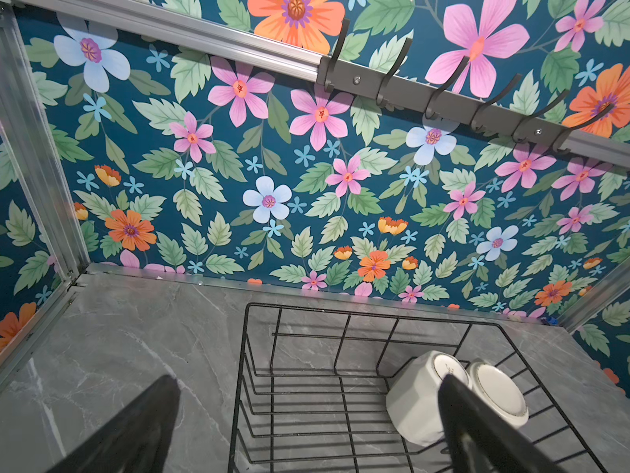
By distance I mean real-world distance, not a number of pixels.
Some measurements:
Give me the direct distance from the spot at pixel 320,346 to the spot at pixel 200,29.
477 millimetres
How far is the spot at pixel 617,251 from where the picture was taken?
614 millimetres
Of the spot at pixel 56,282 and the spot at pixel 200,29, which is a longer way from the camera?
The spot at pixel 56,282
